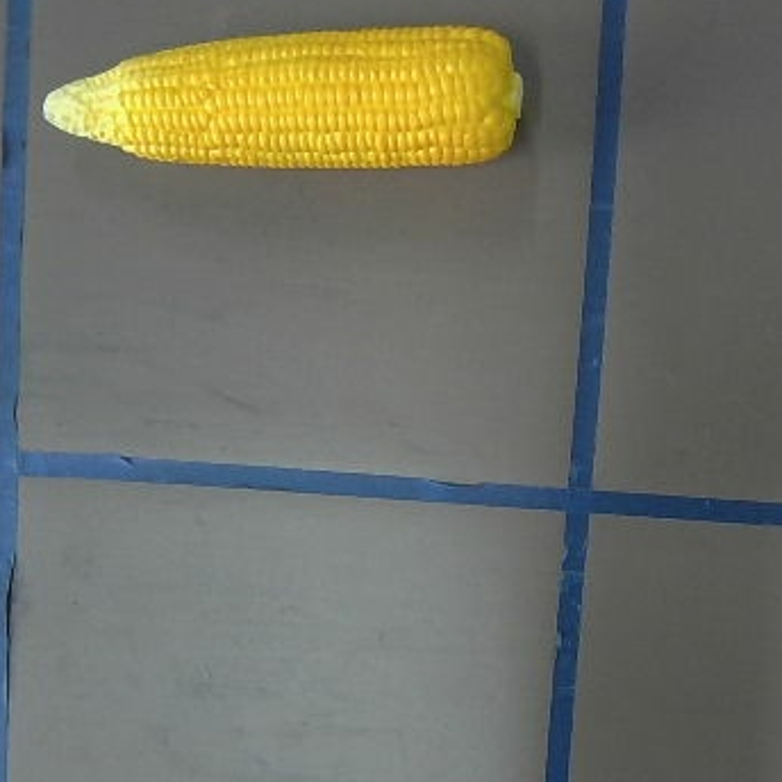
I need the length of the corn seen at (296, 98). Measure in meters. Roughly 0.184 meters.
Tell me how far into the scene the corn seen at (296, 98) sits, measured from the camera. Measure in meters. Roughly 0.383 meters.
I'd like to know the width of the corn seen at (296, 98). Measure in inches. Roughly 1.9 inches.
